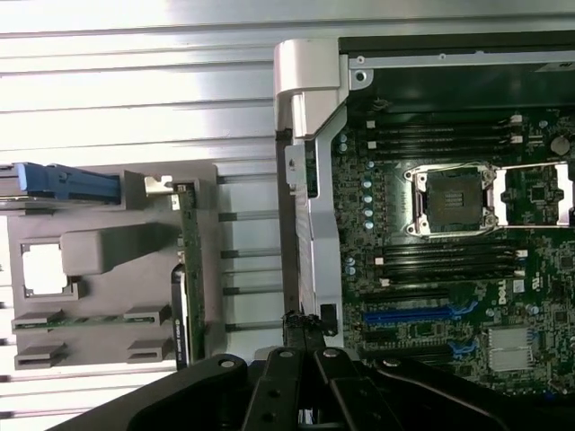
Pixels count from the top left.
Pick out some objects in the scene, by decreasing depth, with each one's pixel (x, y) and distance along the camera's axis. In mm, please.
1. green motherboard: [456, 234], 364 mm
2. square CPU chip: [455, 198], 362 mm
3. open computer chassis: [426, 188], 361 mm
4. gray plastic block: [74, 291], 356 mm
5. gray plastic block: [159, 313], 351 mm
6. gray plastic block: [142, 351], 350 mm
7. gray plastic block: [134, 197], 345 mm
8. gray plastic block: [33, 356], 345 mm
9. gray plastic block: [46, 317], 344 mm
10. gray plastic block: [89, 252], 229 mm

